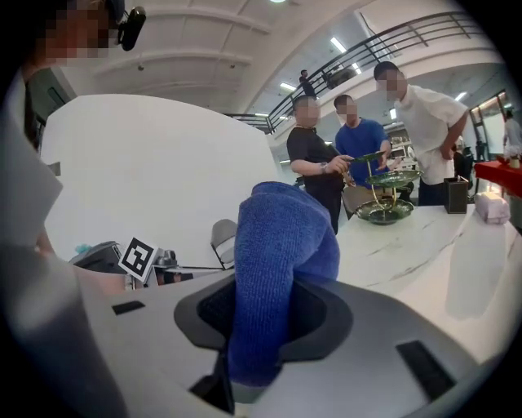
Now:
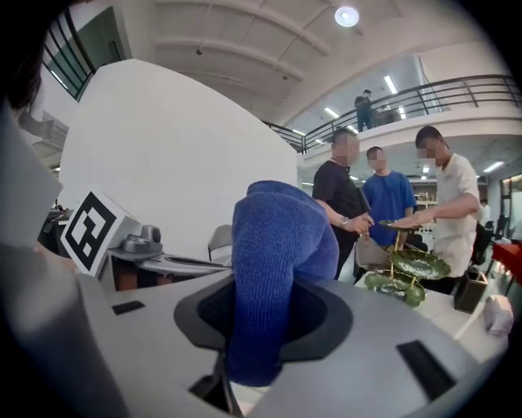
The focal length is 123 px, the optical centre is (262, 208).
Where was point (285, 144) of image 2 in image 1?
[252, 129]
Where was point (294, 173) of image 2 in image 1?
[268, 154]
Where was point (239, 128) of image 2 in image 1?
[203, 127]
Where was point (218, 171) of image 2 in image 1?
[197, 172]
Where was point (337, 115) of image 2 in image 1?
[293, 88]
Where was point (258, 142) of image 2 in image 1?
[225, 134]
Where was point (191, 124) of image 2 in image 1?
[156, 138]
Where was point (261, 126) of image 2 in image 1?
[226, 119]
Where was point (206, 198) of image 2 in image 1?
[194, 202]
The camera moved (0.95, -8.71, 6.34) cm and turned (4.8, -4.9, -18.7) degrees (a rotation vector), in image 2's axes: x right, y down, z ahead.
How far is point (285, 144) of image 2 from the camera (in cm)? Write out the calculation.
In image 1: (252, 129)
Lens distortion: too large to triangulate
Estimated depth ≈ 195.8 cm
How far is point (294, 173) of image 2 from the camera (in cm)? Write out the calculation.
In image 1: (268, 154)
Lens distortion: small
Without the rotation = (268, 154) rotated by (-4.8, 4.9, 18.7) degrees = (293, 171)
Parallax in y = 171 - 173 = -2 px, too small to triangulate
Estimated depth ≈ 207.5 cm
